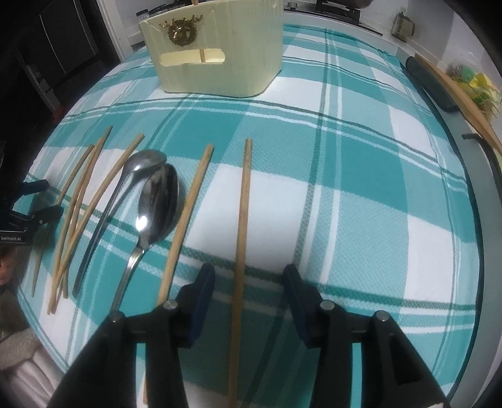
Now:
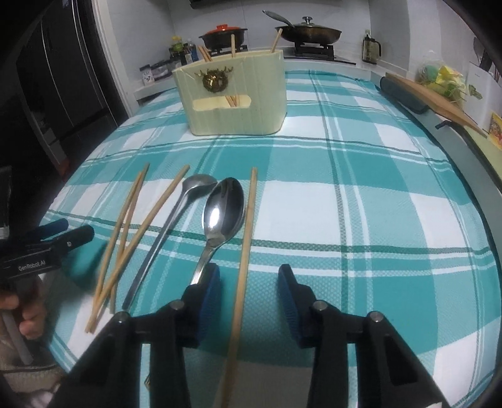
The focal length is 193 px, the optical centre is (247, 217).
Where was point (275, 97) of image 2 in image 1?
[258, 53]
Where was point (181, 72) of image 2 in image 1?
[146, 24]
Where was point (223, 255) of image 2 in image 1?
[151, 259]
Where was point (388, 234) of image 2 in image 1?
[358, 273]
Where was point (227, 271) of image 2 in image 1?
[152, 279]
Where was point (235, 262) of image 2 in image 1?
[161, 271]
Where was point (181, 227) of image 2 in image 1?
[120, 215]
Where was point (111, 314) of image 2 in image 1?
[67, 300]
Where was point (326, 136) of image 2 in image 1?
[320, 110]
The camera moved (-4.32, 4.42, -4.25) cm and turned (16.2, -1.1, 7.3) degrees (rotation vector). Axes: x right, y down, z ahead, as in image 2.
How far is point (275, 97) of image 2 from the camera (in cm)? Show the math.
Match in image 1: (258, 53)
Lens distortion: too large to triangulate
Depth ≈ 23.4 cm
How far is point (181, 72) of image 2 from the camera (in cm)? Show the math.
Match in image 1: (146, 24)
Lens distortion: too large to triangulate
Depth ≈ 21.0 cm
